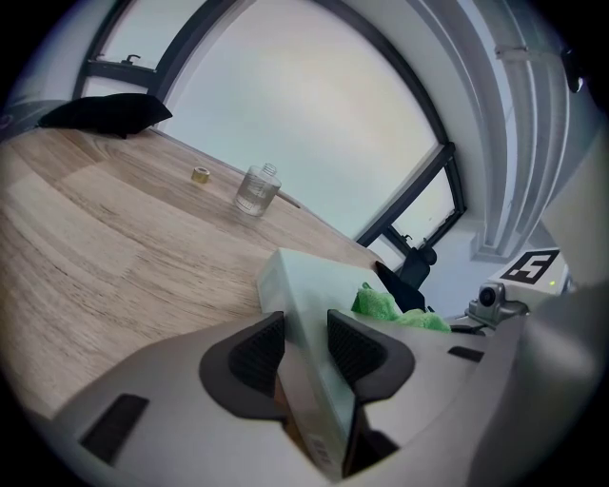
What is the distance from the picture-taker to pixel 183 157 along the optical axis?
9.50 inches

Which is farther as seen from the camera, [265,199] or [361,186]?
[361,186]

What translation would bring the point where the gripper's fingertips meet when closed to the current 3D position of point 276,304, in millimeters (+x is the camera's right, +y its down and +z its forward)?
(-35, 5, 20)

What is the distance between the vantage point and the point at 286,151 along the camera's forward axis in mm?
689

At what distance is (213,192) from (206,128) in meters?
0.682

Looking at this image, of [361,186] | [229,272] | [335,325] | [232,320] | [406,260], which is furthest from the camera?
[406,260]

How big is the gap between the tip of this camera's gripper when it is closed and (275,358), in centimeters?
4.7

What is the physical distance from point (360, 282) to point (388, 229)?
1100mm

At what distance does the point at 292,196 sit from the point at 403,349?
0.878 m

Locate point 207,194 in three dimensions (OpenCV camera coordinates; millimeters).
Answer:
(-169, -86, 217)

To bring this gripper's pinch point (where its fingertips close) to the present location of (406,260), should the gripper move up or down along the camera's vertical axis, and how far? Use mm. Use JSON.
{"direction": "down", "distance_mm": 83}

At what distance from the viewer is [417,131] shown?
661mm

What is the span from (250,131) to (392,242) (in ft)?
4.337

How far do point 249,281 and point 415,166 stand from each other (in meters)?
1.253

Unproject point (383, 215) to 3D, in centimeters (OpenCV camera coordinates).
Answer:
(60.5, -21.5, 100.1)

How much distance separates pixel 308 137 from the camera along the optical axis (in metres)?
0.659

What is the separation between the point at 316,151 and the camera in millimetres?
710

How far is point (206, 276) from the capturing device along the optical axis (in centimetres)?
12.7

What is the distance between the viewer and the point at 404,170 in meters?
0.834

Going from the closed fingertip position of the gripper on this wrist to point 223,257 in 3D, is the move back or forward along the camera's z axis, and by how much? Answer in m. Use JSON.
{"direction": "forward", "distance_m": 0.047}

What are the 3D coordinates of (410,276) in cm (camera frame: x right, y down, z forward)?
(93.3, 28.8, 108.0)

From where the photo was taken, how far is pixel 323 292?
122 millimetres

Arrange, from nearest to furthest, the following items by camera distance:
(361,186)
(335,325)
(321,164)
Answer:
(335,325)
(321,164)
(361,186)

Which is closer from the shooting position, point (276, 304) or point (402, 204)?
point (276, 304)

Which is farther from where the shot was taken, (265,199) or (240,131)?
(240,131)

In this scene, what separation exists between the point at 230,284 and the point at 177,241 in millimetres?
78

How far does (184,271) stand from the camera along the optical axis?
114 millimetres
